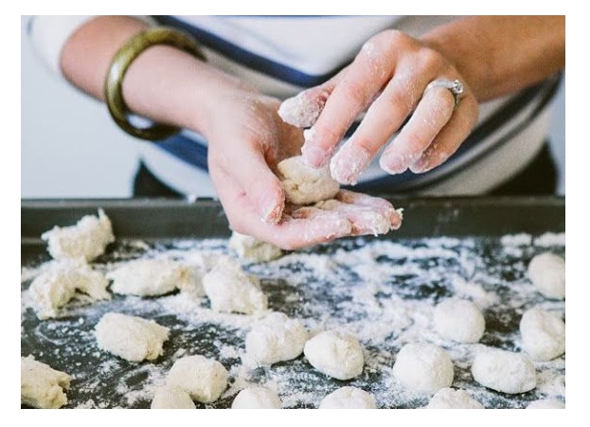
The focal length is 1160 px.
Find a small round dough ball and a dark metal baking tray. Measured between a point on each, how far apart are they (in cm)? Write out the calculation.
Small round dough ball: at (131, 337), depth ≈ 57.0 cm
Dark metal baking tray: at (214, 227), depth ≈ 67.0 cm
Difference in the image plane ≈ 6.3 cm
Depth difference = 67.0 − 57.0 = 10.0 cm
Total distance = √(difference in the image plane² + depth difference²) = √(6.3² + 10.0²) = 11.8 cm
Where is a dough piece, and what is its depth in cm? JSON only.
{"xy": [150, 277], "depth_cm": 61.6}
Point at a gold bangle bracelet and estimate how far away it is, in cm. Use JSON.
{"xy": [123, 67], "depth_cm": 64.7}
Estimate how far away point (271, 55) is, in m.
0.674
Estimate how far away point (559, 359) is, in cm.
58.6
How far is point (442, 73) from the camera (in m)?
0.559
